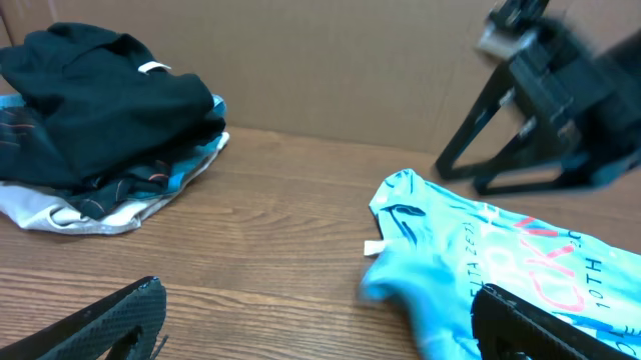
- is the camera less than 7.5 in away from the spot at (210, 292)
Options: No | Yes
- No
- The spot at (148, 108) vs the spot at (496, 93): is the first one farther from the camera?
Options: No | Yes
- Yes
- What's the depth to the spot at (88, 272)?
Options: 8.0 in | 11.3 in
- 11.3 in
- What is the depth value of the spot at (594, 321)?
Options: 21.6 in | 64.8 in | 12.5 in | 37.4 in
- 12.5 in
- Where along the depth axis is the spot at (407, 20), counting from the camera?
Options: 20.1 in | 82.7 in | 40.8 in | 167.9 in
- 20.1 in
